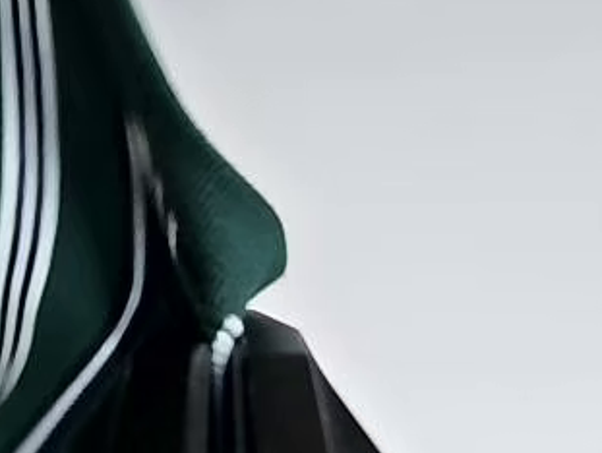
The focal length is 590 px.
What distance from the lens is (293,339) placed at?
75 mm

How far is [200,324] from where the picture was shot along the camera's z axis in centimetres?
7.7

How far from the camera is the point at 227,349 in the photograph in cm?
7.6

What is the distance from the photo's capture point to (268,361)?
72 mm
